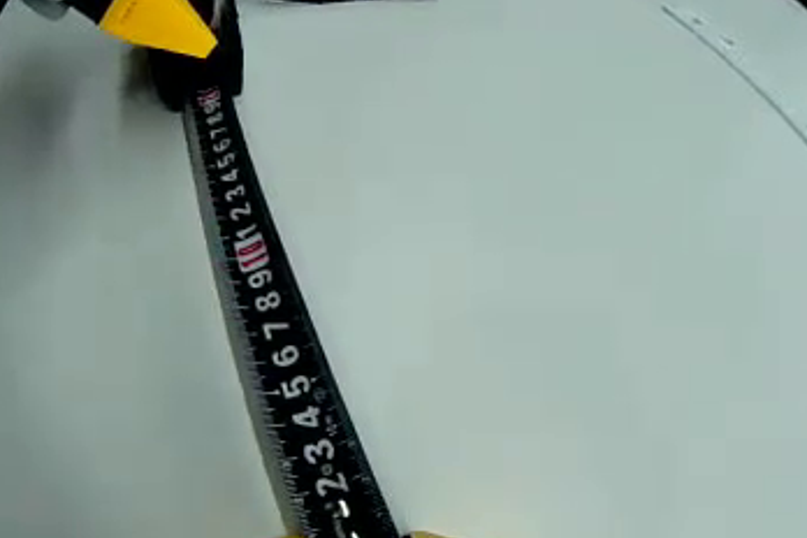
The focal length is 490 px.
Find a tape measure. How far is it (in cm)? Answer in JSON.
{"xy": [304, 430], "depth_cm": 12.9}
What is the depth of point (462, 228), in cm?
17.7
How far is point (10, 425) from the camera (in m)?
0.136
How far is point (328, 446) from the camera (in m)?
0.125
